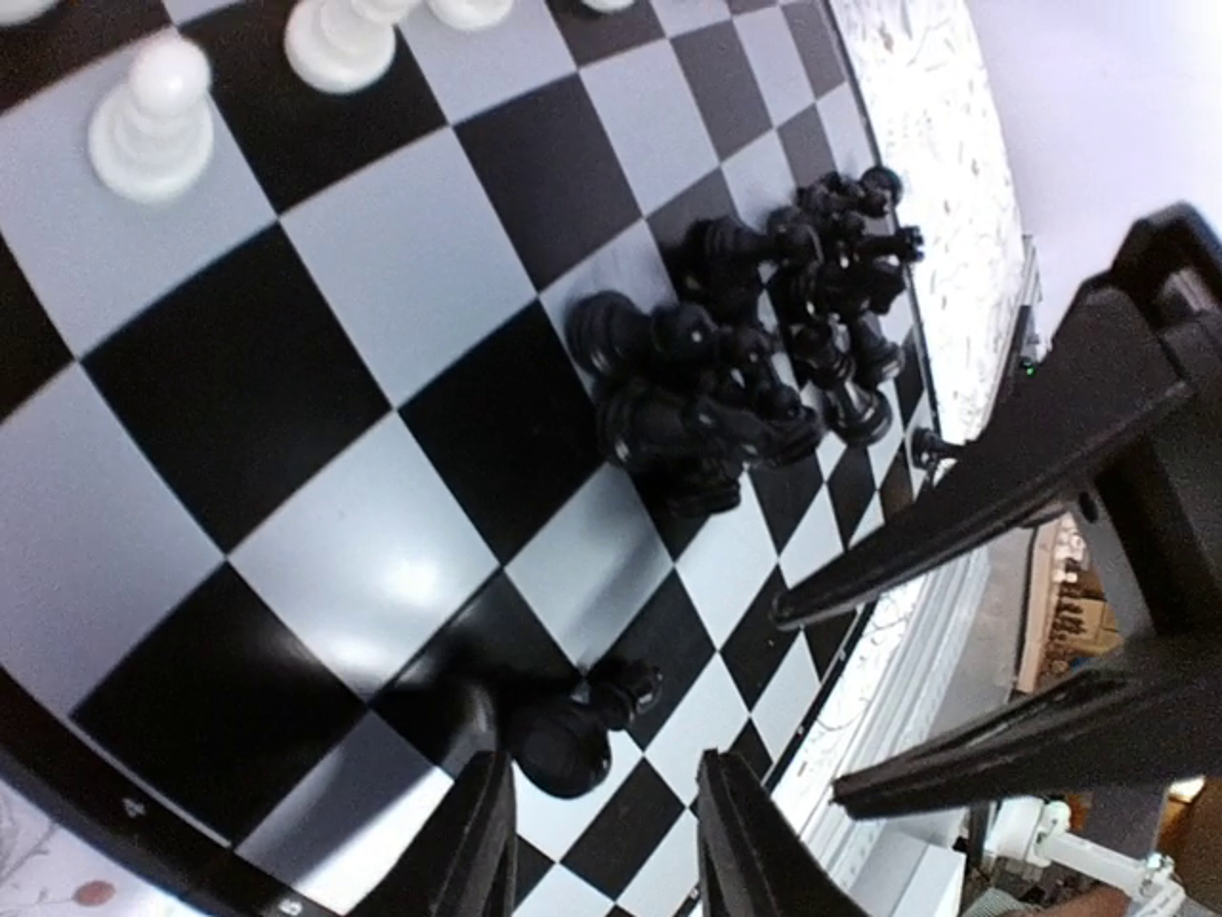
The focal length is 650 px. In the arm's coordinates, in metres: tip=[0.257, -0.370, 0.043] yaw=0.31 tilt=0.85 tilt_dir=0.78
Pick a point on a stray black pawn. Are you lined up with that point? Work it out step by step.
Stray black pawn: at (860, 409)
Spot straight below the gripper: (567, 756)
Gap right in the image ~ 0.105 m
Gap up in the image ~ 0.056 m
Image right, in the arm's axes = (cos(yaw), sin(yaw)) = (cos(0.31), sin(0.31)) = (0.952, 0.305)
Image up, in the arm's axes = (-sin(yaw), cos(yaw)) = (-0.305, 0.952)
Move = gap right * image right + gap up * image up = 0.105 * (0.952, 0.305) + 0.056 * (-0.305, 0.952) = (0.083, 0.085) m
Target = tip + move = (0.257, -0.370) + (0.083, 0.085) = (0.340, -0.285) m
Length of the move = sqrt(0.083**2 + 0.085**2) = 0.119 m
Lined up (within 0.02 m)? 0.119 >= 0.02, so no
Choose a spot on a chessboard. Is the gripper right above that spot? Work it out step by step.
Chessboard: at (298, 457)
Spot straight below the gripper: (567, 756)
Gap right in the image ~ -0.036 m
Gap up in the image ~ 0.052 m
Image right, in the arm's axes = (cos(yaw), sin(yaw)) = (cos(0.31), sin(0.31)) = (0.952, 0.305)
Image up, in the arm's axes = (-sin(yaw), cos(yaw)) = (-0.305, 0.952)
Move = gap right * image right + gap up * image up = -0.036 * (0.952, 0.305) + 0.052 * (-0.305, 0.952) = (-0.050, 0.039) m
Target = tip + move = (0.257, -0.370) + (-0.050, 0.039) = (0.207, -0.331) m
Length of the move = sqrt((-0.050)**2 + 0.039**2) = 0.063 m
Lined up (within 0.02 m)? 0.063 >= 0.02, so no
